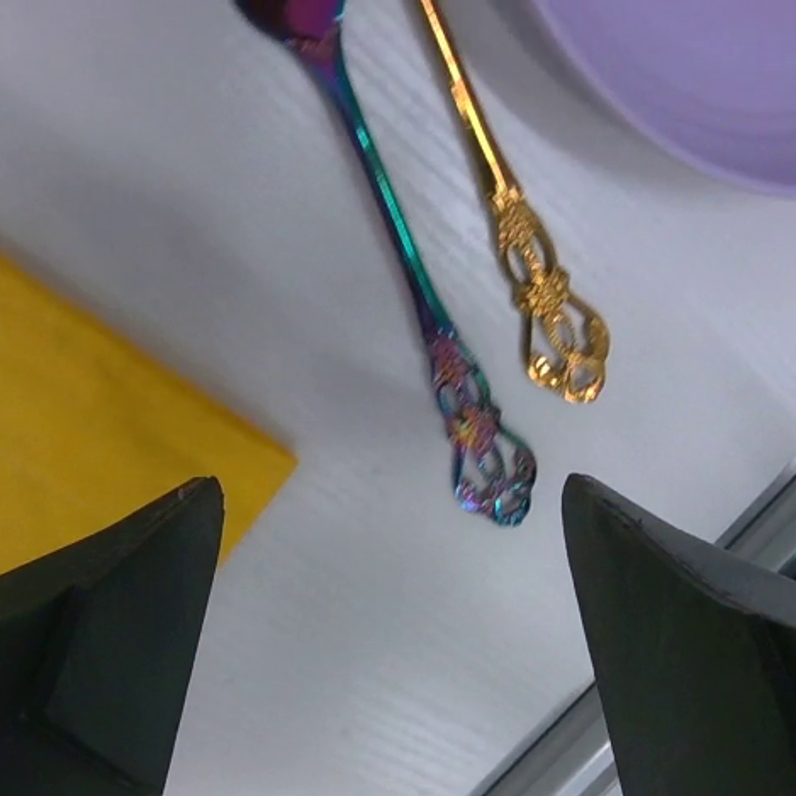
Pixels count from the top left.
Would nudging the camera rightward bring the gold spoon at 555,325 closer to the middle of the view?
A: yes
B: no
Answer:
A
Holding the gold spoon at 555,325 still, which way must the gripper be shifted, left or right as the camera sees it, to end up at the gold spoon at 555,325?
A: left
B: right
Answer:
B
